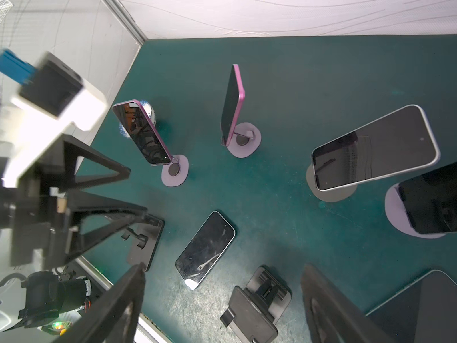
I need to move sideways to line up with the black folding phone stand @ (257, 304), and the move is 0.049 m to the right.
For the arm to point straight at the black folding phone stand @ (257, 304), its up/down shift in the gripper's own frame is 0.176 m down.
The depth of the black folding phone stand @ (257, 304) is 0.254 m.
